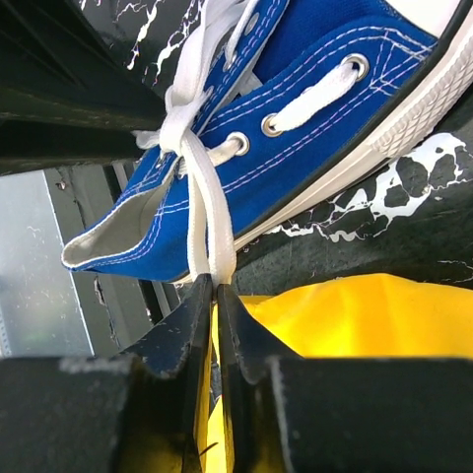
Question: What lateral offset separates the shoe @ 318,91 from the gripper's fingertips?
1: 4 centimetres to the left
2: 4 centimetres to the right
Answer: 2: 4 centimetres to the right

Question: Tell me the along-axis distance from the gripper's tips to the shoe @ 318,91.
1: 20 centimetres
2: 9 centimetres
3: 4 centimetres
4: 2 centimetres
Answer: 3: 4 centimetres

Question: Looking at this frame, should the TCP go left to align with the yellow cloth @ 375,314?
1: Yes
2: No
Answer: 2: No

